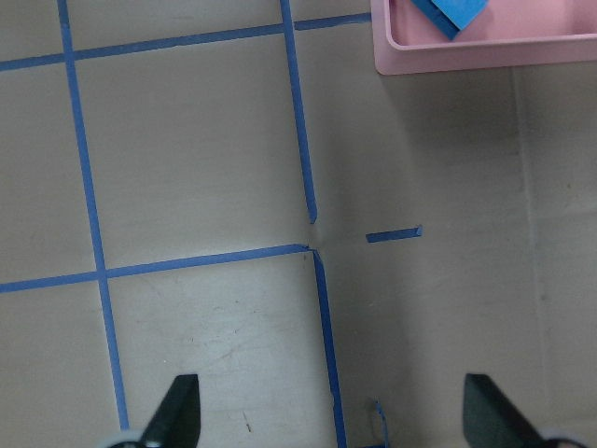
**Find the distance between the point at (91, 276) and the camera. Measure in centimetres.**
The point at (91, 276) sits about 48.2 centimetres away.

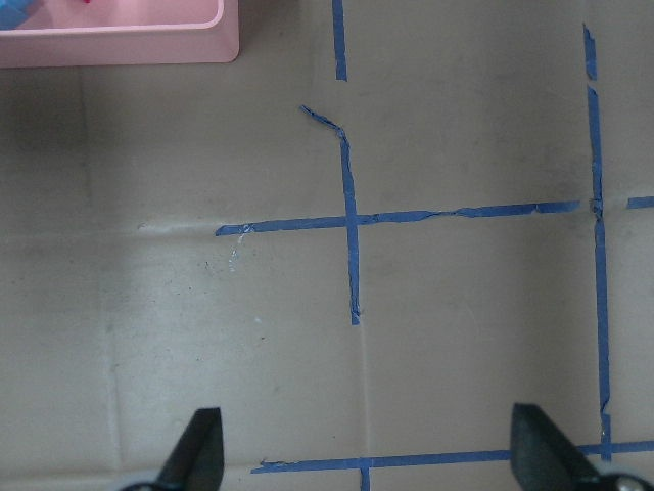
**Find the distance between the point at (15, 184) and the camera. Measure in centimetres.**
The point at (15, 184) sits about 46.6 centimetres away.

